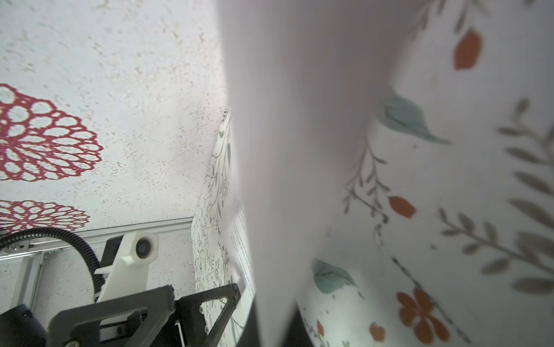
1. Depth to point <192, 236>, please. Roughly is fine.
about 59 centimetres
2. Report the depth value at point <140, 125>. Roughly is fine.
about 32 centimetres
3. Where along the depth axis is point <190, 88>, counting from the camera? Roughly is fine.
about 29 centimetres
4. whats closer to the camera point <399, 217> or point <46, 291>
point <399, 217>
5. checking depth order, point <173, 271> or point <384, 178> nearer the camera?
point <384, 178>
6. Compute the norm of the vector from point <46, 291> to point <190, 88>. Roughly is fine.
about 62 centimetres
